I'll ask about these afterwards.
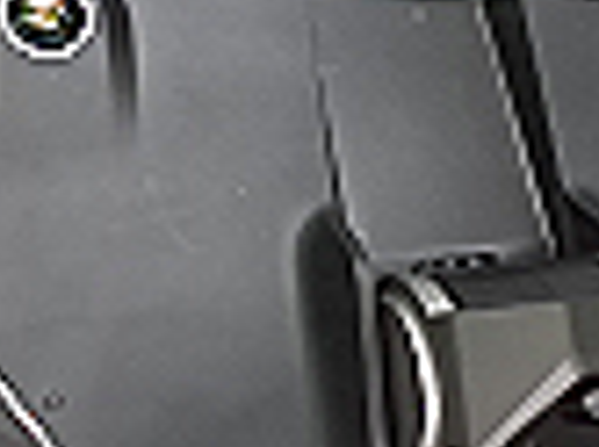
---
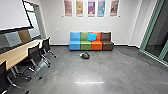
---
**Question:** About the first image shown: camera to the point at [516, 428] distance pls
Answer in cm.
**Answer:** approximately 30.8 cm

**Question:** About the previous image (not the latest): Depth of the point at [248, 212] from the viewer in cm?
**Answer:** approximately 43.4 cm

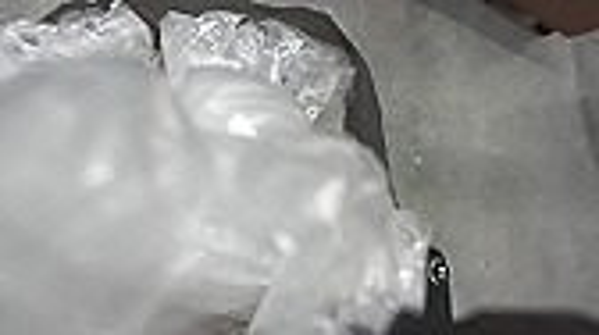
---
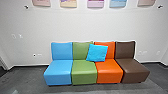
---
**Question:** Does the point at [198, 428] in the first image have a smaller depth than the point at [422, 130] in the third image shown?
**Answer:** yes

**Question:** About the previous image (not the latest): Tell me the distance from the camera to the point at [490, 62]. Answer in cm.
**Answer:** approximately 143.2 cm

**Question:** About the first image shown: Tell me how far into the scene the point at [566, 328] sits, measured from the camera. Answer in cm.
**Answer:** approximately 27.4 cm

